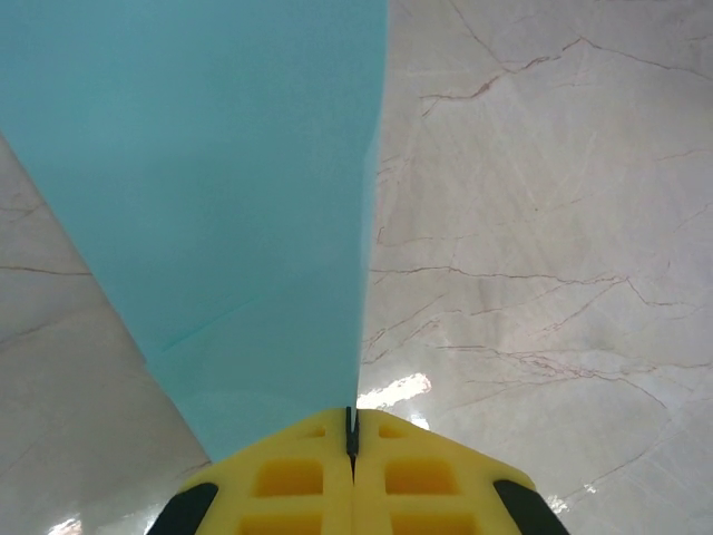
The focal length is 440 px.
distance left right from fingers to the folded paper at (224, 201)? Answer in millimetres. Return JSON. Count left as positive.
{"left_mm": 32}
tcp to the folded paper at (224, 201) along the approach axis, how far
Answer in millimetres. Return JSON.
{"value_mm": 36}
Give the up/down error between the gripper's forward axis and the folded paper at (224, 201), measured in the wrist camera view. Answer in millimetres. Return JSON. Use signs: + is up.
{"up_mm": 40}
